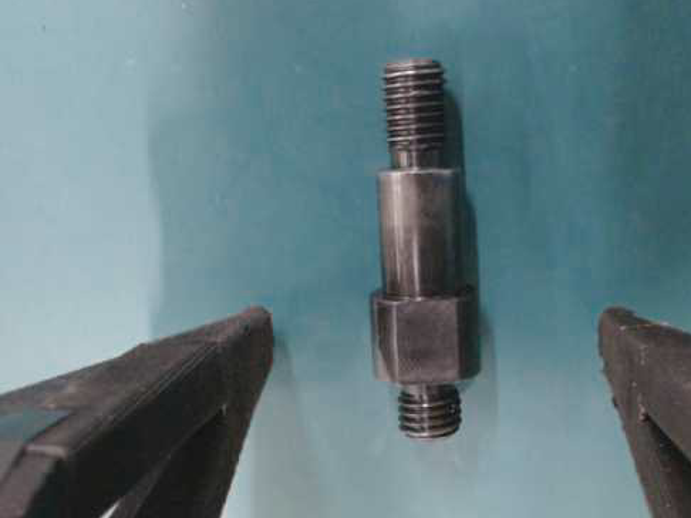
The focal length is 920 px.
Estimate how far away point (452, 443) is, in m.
0.180
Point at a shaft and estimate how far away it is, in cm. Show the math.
Pixel: (422, 249)
Edges: (416, 60), (429, 437)
Span in pixels = sqrt((429 - 416)^2 + (437 - 60)^2) = 377 px
Actual span ≈ 6.4 cm
Depth = focal length * actual span / span in pixels = 920 * 6.4 / 377 = 15.6 cm
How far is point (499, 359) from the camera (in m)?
0.176
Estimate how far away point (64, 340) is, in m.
0.172
